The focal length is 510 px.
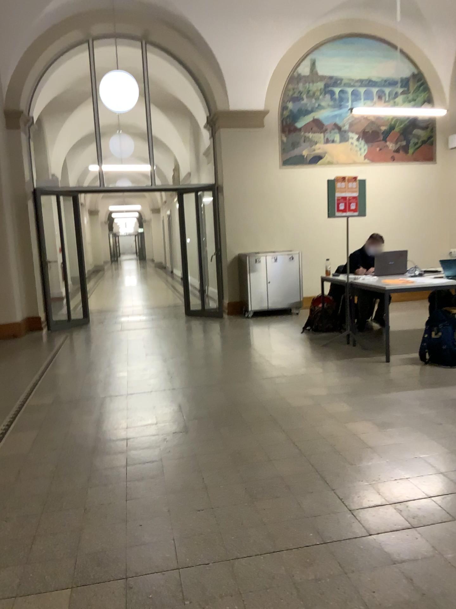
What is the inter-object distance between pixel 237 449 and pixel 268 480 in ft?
1.41

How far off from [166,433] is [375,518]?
5.02ft

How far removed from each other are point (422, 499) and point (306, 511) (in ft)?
1.79

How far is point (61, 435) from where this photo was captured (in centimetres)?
336

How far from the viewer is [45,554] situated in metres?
2.09

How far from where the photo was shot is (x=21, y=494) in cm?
259

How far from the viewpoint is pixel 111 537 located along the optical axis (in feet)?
7.13

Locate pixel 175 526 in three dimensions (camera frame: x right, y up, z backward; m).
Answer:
(-0.23, -1.00, -2.23)

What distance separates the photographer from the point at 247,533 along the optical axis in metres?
2.15

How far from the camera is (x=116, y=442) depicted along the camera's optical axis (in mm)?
3191

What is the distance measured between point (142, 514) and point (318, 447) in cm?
112

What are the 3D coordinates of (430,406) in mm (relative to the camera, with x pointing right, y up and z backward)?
(1409, -755, -3518)

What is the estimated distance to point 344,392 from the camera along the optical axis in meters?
3.94

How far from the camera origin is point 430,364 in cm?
453

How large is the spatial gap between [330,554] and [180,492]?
2.75 ft

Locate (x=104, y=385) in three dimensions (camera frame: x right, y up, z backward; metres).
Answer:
(-1.08, -0.77, -4.45)

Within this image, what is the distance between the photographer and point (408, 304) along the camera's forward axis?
4.78 metres
